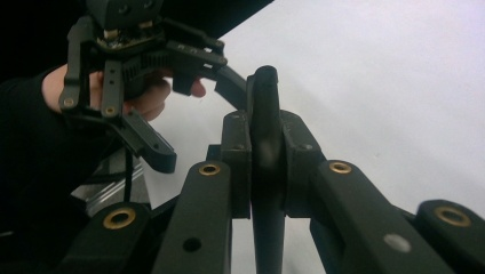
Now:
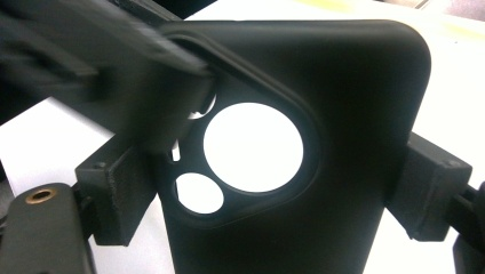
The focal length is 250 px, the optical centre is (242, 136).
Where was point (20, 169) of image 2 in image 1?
hidden
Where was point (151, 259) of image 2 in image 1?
hidden
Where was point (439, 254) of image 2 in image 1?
hidden
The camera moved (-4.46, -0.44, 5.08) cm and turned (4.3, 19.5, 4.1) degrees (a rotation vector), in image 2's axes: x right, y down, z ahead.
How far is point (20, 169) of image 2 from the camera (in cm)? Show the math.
In image 1: hidden, so can't triangulate
Depth ≈ 29.8 cm
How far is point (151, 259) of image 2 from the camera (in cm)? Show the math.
In image 1: hidden, so can't triangulate
Depth ≈ 20.8 cm
